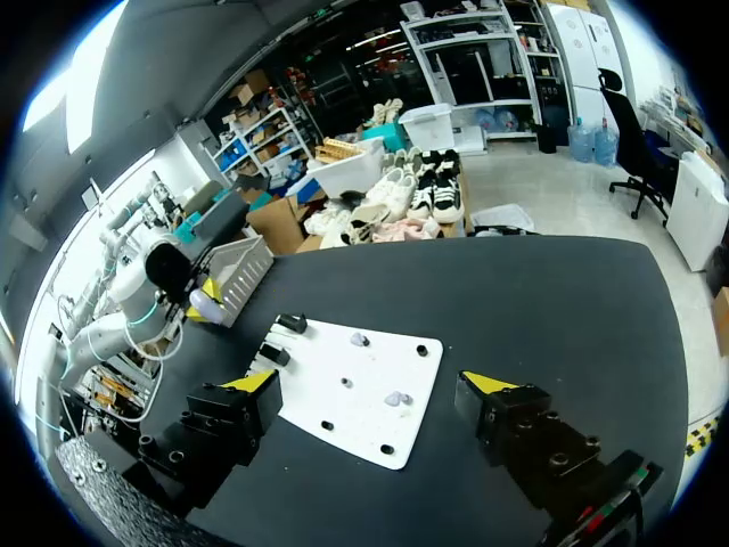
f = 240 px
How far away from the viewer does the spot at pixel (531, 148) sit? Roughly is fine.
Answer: ~197 cm.
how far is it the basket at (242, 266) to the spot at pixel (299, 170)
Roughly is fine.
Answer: ~328 cm.
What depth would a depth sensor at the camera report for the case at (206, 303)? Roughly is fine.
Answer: ~24 cm.
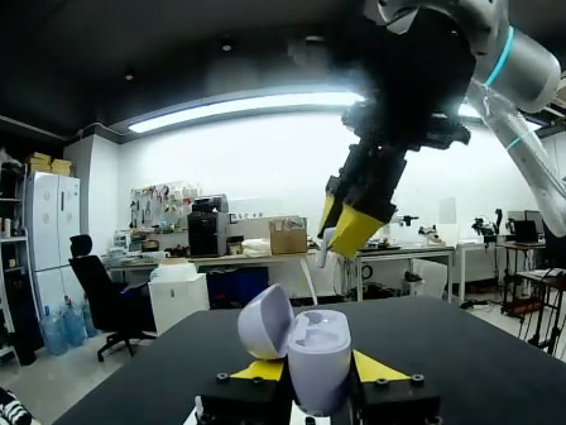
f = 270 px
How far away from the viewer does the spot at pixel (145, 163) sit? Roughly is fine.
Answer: ~345 cm.
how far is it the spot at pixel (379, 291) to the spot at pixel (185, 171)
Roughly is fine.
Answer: ~285 cm.
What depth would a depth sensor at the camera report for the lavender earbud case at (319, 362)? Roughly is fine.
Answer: ~8 cm.
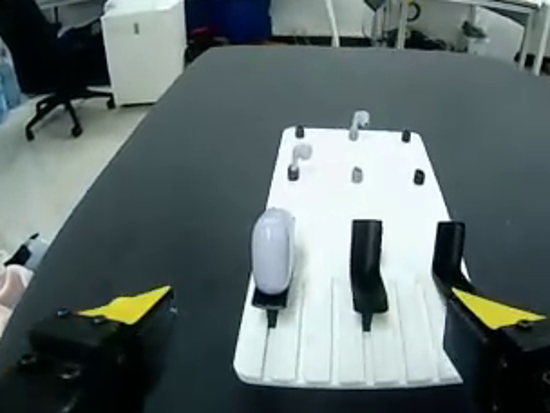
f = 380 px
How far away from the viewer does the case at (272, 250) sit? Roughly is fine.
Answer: ~22 cm.
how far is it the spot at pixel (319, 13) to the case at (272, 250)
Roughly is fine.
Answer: ~307 cm.
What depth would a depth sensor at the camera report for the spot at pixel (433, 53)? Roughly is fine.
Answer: ~71 cm.
